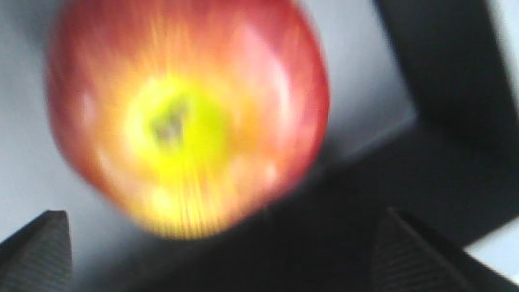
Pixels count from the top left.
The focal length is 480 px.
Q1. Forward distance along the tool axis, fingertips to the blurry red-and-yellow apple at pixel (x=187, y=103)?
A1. 1.1 centimetres

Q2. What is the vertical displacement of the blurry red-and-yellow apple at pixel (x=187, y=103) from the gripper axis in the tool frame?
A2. 3.5 centimetres up

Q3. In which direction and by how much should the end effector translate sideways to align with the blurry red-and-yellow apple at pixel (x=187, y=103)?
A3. 0.8 centimetres left

